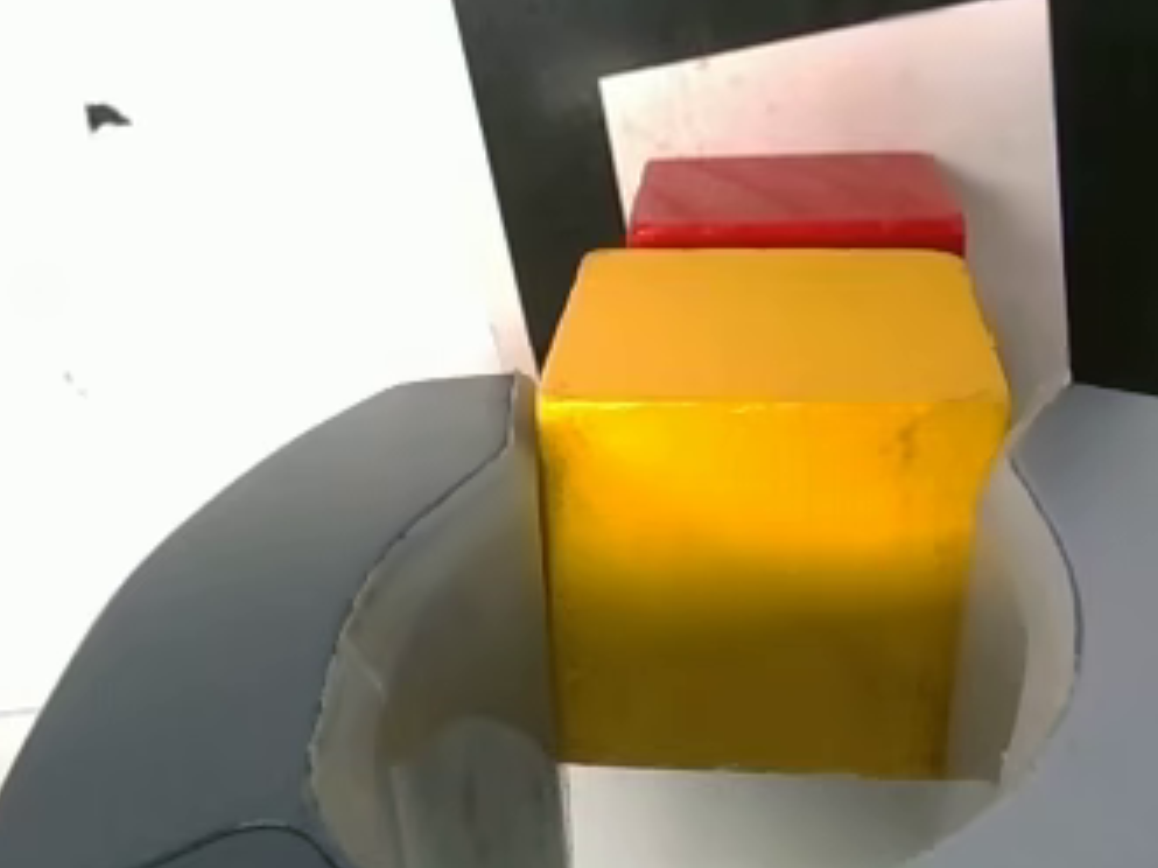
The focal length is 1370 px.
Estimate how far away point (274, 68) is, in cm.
19.9
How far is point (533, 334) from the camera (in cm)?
21.3
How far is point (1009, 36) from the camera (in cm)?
18.5
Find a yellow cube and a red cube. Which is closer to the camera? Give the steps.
Yellow cube: pixel (771, 425), depth ≈ 11.0 cm
Red cube: pixel (788, 197), depth ≈ 16.9 cm
Depths: 11.0 < 16.9
Answer: yellow cube
